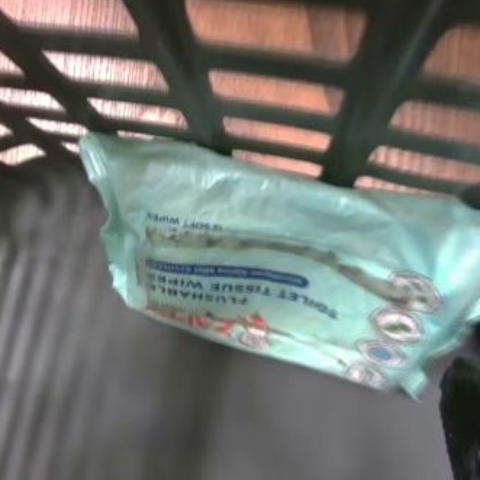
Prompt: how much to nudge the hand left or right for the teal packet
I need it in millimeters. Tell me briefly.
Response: I'd say 39 mm right.

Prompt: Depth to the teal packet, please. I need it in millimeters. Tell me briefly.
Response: That's 134 mm.

